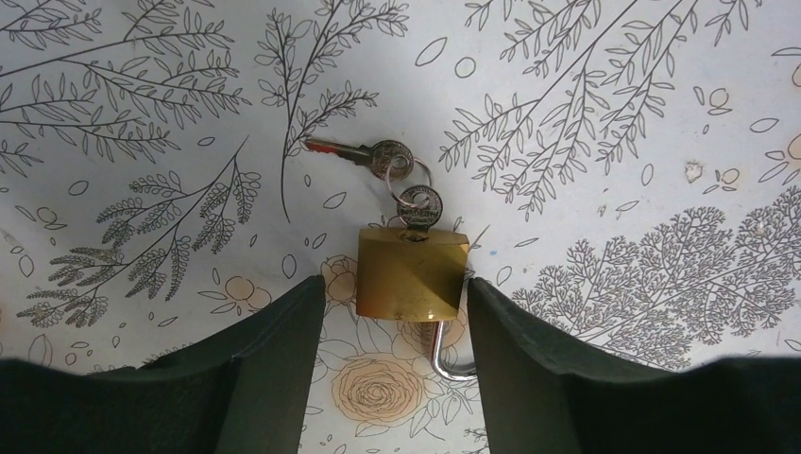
How wide should I open the fingers to get around the rectangular brass padlock, in centimeters? Roughly is fine.
4
Exceeds 3 centimeters in width: the silver key at pixel (418, 218)?
No.
i need the depth for the silver key at pixel (418, 218)
Answer in centimeters. Roughly is fine.
14
